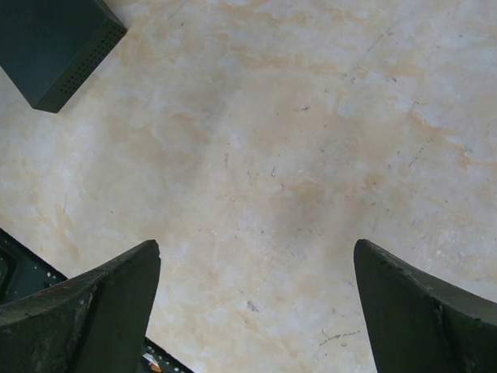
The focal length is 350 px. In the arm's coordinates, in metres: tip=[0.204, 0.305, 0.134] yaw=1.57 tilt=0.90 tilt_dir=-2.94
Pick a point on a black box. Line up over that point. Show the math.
Black box: pixel (48, 38)
Spot straight below the gripper: (298, 226)
Offset right in the image ≈ -0.199 m
Offset up in the image ≈ 0.149 m
Image right, in the arm's axes = (cos(yaw), sin(yaw)) = (cos(1.57), sin(1.57)) = (0.001, 1.000)
Image up, in the arm's axes = (-sin(yaw), cos(yaw)) = (-1.000, 0.001)
Move = offset right · image right + offset up · image up = -0.199 · (0.001, 1.000) + 0.149 · (-1.000, 0.001) = (-0.149, -0.199) m
Target = tip + move = (0.204, 0.305) + (-0.149, -0.199) = (0.055, 0.106) m
Distance to move = √((-0.149)² + (-0.199)²) = 0.249 m
Lined up already (within 0.02 m)? 0.249 ≥ 0.02, so no
